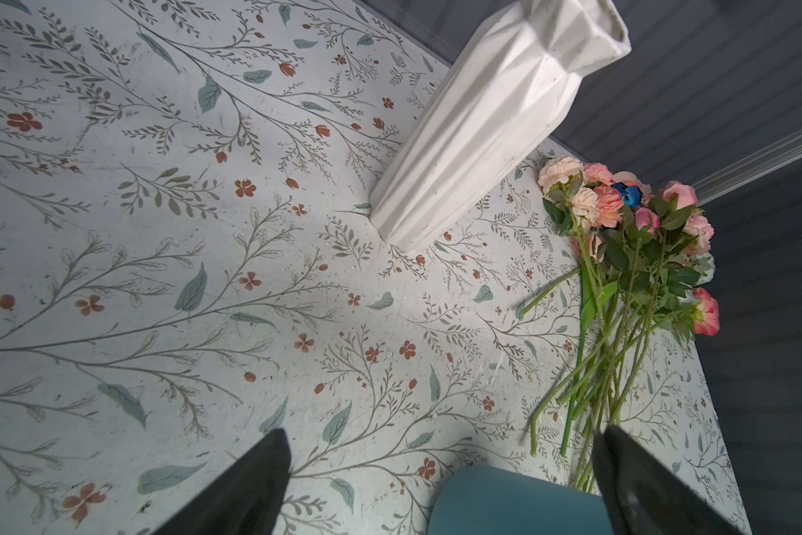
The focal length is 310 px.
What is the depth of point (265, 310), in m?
0.248
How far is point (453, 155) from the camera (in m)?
0.227
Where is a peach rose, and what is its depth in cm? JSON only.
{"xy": [560, 170], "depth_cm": 49.1}
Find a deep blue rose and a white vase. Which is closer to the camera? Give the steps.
Deep blue rose: pixel (631, 194), depth ≈ 56.9 cm
White vase: pixel (504, 97), depth ≈ 18.8 cm
Compare the depths: 18.8 < 56.9
Closer to the camera: white vase
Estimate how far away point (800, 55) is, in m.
0.511
